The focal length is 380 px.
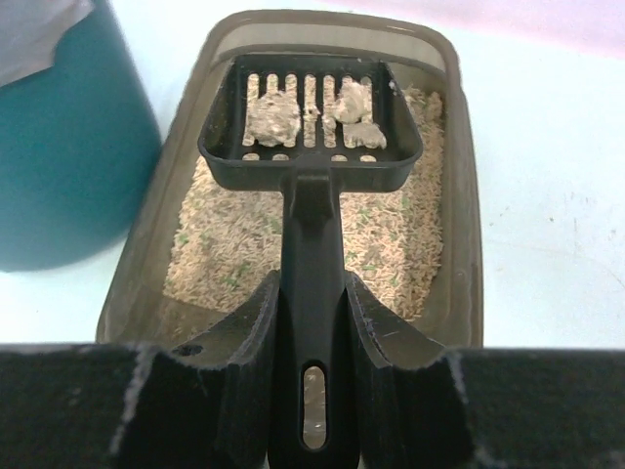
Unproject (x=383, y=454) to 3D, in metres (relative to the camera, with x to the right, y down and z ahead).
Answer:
(0.013, 0.041, 0.072)

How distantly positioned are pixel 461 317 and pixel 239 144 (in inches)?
6.67

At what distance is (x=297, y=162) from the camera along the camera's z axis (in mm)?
165

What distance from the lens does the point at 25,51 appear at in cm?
17.8

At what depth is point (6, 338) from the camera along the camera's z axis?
0.304 metres

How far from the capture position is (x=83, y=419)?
0.102 ft

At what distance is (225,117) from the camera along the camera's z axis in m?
0.205

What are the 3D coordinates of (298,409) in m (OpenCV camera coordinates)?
(-0.005, 0.047, 0.103)

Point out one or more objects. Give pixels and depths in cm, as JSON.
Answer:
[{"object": "beige granules", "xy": [391, 244], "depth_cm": 34.2}, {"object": "black slotted plastic scoop", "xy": [311, 194], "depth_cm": 14.8}]

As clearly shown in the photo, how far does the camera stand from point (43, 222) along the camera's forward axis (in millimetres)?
258

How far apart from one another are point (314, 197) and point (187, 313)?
5.95 inches

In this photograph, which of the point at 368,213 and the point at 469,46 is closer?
the point at 368,213

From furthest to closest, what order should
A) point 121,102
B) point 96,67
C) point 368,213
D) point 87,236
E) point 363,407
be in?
1. point 368,213
2. point 87,236
3. point 121,102
4. point 96,67
5. point 363,407

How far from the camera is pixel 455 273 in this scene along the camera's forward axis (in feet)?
0.827

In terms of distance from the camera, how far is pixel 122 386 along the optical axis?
1.31 inches

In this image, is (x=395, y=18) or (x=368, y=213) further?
(x=395, y=18)

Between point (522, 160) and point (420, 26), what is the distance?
0.177m

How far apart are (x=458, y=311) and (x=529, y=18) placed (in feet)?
1.486
